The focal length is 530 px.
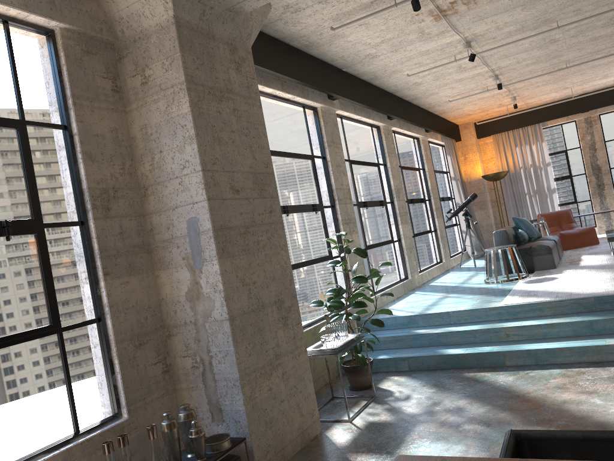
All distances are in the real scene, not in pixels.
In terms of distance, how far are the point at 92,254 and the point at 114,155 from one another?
0.71m

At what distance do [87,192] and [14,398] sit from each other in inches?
50.2

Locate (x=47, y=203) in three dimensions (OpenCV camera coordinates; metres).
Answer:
(-1.57, -0.16, 3.21)

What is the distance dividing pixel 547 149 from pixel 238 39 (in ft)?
33.9

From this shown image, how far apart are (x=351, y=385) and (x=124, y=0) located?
12.6 ft

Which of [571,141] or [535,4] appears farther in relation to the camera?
[571,141]

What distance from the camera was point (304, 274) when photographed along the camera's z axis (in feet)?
18.9

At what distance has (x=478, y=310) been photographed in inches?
229

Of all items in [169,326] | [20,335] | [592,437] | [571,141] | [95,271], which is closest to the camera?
[592,437]

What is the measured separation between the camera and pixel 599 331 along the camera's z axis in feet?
16.3

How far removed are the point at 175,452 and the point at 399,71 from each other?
241 inches

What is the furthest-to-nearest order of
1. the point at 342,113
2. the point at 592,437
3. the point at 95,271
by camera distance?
the point at 342,113 > the point at 95,271 > the point at 592,437

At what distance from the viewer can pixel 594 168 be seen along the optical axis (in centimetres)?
1216

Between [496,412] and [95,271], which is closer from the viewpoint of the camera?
[95,271]

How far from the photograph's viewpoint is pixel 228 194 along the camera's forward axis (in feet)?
12.2

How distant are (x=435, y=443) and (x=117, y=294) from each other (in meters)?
2.35

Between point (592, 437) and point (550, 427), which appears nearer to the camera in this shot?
point (592, 437)

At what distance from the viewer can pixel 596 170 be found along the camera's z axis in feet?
39.8

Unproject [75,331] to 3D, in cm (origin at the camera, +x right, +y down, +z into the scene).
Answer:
(-140, 61, 322)

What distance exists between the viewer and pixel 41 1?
326 centimetres

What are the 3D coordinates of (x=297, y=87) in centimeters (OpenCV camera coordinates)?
(-11, -164, 610)

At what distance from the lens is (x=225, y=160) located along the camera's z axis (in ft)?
12.3

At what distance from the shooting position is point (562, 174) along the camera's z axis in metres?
12.6
